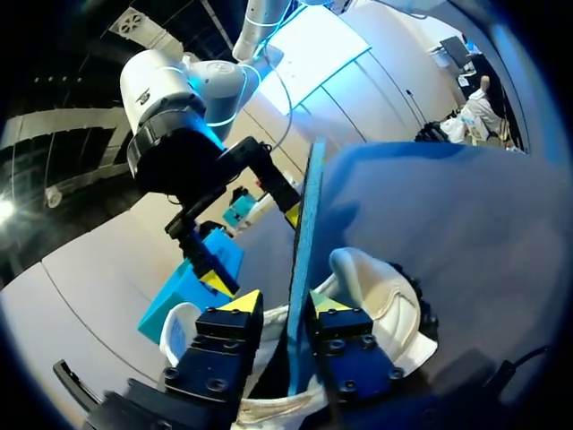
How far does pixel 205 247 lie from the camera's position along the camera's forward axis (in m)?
0.179

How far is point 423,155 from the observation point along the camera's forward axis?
12.46 inches

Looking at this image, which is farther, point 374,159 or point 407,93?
point 407,93

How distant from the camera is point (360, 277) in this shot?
0.091 metres

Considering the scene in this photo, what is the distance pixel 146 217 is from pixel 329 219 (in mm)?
2549

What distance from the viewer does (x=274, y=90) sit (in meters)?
1.443

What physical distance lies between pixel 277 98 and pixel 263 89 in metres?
0.170

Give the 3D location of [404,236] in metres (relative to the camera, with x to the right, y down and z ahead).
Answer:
(0.165, 0.024, 0.224)

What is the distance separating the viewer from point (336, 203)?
0.463 m

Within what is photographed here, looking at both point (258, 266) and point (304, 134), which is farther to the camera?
point (304, 134)

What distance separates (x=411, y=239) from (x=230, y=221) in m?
1.779

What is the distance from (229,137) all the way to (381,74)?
6.392ft

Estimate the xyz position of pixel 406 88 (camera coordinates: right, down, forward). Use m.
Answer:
(1.403, -1.521, 1.458)

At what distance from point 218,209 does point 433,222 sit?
253.3 centimetres

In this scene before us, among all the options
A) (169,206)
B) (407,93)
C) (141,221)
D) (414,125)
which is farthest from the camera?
(169,206)

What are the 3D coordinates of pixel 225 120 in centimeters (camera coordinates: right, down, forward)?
(-10.8, -17.8, 29.7)

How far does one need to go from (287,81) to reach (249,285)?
5.334ft

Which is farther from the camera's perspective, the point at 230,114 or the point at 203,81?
the point at 230,114

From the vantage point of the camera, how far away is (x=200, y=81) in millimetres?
206

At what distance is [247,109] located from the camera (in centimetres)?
186.2

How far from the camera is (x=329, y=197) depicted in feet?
1.739

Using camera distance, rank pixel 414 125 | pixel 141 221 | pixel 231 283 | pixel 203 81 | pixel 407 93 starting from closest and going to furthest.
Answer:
pixel 231 283 < pixel 203 81 < pixel 407 93 < pixel 414 125 < pixel 141 221

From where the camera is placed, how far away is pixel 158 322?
0.350 metres
